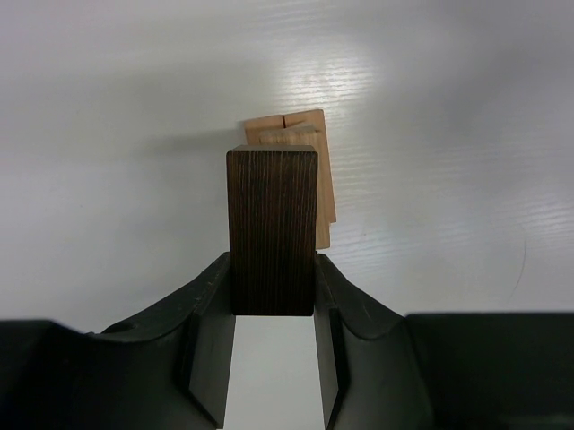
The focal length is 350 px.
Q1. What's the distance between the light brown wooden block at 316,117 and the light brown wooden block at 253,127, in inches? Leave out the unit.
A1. 1.6

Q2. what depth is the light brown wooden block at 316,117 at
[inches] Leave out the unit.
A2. 8.6

